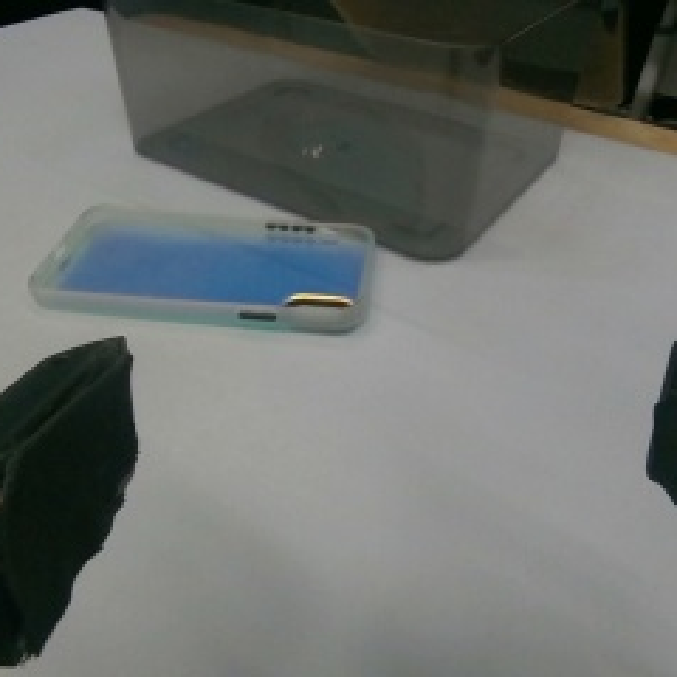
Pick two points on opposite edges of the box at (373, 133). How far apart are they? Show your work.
Real span ≈ 24.6 cm
Edges: (127, 111), (554, 150)
Span in pixels = sqrt((554 - 127)^2 + (150 - 111)^2) = 429 px
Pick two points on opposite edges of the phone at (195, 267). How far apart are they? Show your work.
Real span ≈ 15.4 cm
Edges: (45, 256), (369, 280)
Span in pixels = sqrt((369 - 45)^2 + (280 - 256)^2) = 325 px
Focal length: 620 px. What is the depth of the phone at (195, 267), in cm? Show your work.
Depth = focal length * real span / span in pixels = 620 * 15.4 / 325 = 29.4 cm
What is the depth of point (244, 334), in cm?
25.5
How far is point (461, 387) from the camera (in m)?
0.231
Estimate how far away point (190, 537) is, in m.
0.184
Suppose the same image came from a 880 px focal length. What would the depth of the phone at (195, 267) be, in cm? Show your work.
Depth = focal length * real span / span in pixels = 880 * 15.4 / 325 = 41.7 cm
